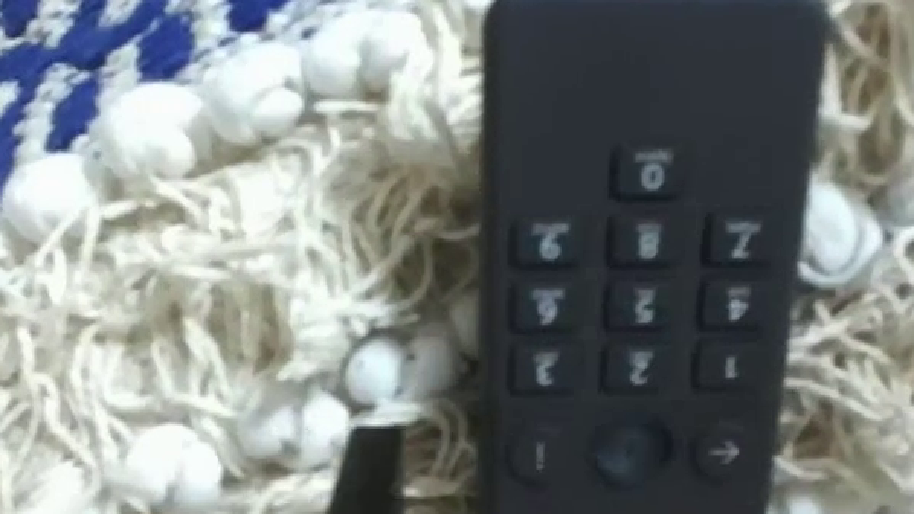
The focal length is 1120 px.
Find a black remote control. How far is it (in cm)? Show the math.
Pixel: (652, 75)
Edge pixels: (483, 344), (785, 348)
Span in the image = √((785 − 483)² + (348 − 344)²) = 302 px
Actual span ≈ 4.3 cm
Depth = focal length × actual span / span in the image = 1120 × 4.3 / 302 = 15.9 cm
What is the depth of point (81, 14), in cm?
24.7
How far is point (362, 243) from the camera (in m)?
0.175
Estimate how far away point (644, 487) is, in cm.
16.7
